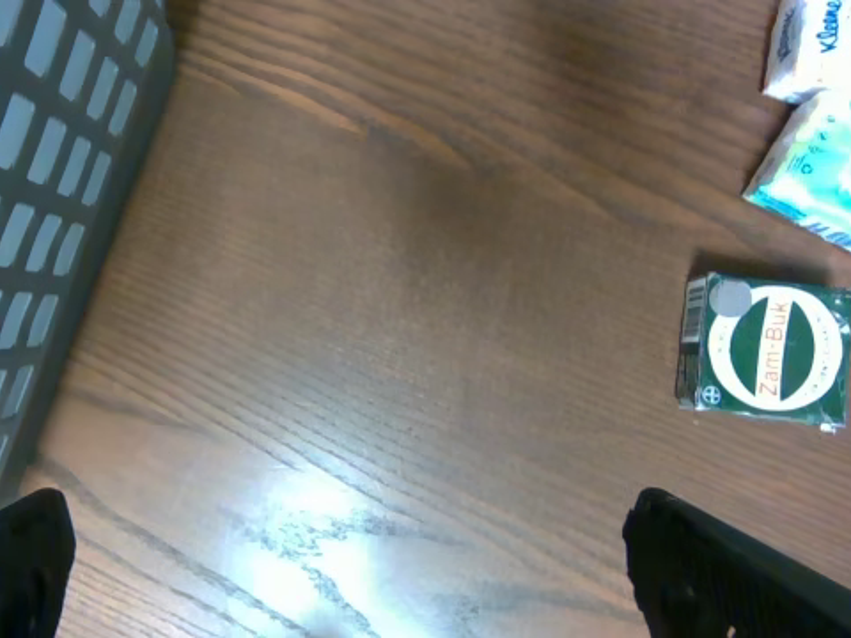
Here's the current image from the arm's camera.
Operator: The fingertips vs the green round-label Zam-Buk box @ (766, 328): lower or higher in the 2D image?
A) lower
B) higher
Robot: A)
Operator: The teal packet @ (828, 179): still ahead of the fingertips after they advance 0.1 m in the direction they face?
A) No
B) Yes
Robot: B)
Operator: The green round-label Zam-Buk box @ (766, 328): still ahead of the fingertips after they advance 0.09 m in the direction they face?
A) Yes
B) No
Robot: A)
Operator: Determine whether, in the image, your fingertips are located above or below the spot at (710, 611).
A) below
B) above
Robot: B)
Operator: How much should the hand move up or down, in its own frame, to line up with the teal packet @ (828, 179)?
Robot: 0.017 m up
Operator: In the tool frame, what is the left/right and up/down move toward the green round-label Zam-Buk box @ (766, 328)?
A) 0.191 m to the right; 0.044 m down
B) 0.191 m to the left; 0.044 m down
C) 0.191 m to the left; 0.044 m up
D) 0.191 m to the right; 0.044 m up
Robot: A)
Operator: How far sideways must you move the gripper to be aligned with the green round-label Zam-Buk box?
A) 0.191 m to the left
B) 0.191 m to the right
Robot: B)
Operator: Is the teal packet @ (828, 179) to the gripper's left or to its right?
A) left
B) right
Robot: B)
